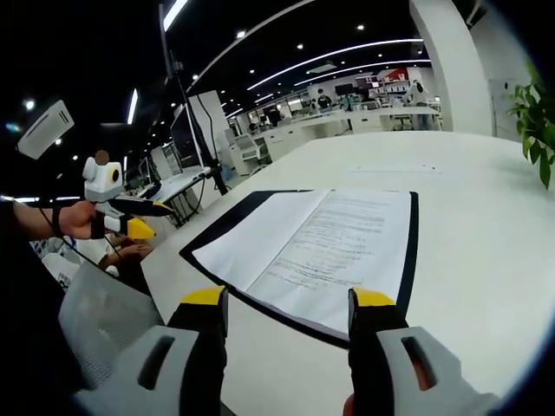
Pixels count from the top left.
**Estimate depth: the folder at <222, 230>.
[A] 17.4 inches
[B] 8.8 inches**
[A]

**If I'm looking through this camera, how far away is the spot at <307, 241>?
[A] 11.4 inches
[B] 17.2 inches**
[A]

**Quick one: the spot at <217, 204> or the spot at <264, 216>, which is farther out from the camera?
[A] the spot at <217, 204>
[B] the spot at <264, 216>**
[A]

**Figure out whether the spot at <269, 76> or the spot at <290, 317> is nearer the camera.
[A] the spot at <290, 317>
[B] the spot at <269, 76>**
[A]

